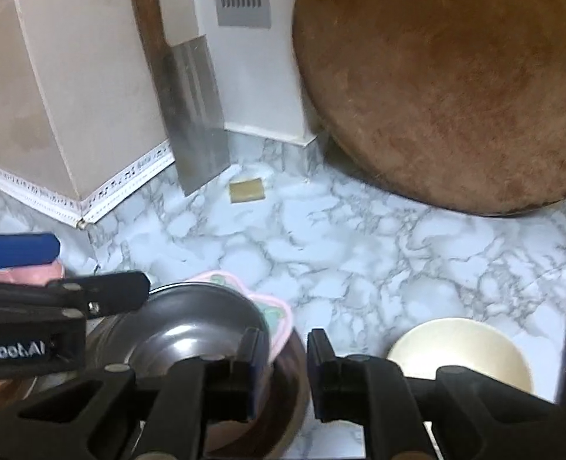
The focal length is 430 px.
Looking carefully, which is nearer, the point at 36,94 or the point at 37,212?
the point at 36,94

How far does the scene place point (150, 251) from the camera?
50.8cm

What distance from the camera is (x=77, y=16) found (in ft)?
1.244

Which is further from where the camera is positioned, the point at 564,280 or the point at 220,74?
the point at 220,74

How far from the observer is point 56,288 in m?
0.140

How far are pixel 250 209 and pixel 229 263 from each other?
0.333 feet

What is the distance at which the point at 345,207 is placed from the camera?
54.2 cm

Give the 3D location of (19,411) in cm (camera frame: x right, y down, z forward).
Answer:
(-4.8, 3.3, 6.5)

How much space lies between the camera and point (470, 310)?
40.1 centimetres

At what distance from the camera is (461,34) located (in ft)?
1.234

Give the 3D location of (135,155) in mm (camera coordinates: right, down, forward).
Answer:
(-184, -93, 521)

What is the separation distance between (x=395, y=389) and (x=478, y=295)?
1.241 feet

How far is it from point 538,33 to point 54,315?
439 millimetres

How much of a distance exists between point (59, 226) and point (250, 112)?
0.296 m

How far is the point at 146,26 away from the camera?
1.459 ft

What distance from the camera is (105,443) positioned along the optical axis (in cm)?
6.6

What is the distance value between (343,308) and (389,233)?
0.127 m

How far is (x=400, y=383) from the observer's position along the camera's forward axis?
85 mm

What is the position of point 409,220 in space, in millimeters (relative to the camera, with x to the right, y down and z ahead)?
(153, -12, 516)

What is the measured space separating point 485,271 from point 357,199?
19.1 centimetres

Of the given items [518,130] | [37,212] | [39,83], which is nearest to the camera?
[39,83]

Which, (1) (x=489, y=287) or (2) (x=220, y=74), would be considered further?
(2) (x=220, y=74)

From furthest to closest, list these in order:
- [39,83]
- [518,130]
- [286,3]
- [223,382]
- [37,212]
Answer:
[37,212], [286,3], [518,130], [39,83], [223,382]
